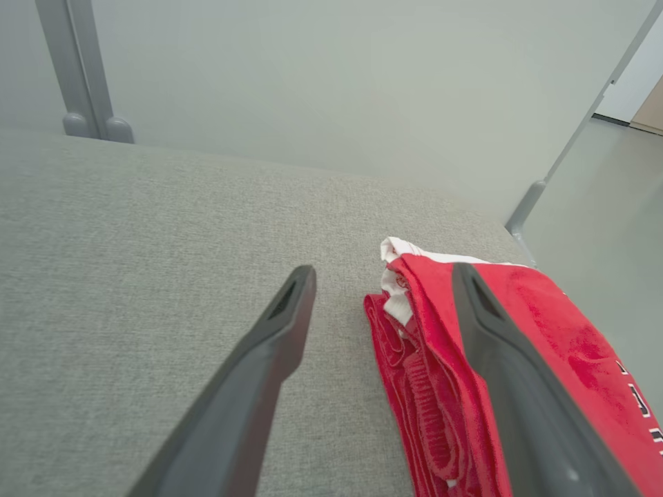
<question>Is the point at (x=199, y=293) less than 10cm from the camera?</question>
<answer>No</answer>
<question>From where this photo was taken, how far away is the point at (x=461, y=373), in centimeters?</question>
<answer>Roughly 13.9cm.</answer>
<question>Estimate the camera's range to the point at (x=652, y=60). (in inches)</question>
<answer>It's 87.3in away.</answer>
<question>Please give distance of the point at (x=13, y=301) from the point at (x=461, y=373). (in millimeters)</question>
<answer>Just about 242mm.</answer>
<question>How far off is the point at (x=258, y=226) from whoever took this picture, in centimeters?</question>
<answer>I'd say 29.1cm.</answer>
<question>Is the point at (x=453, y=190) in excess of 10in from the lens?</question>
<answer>Yes</answer>
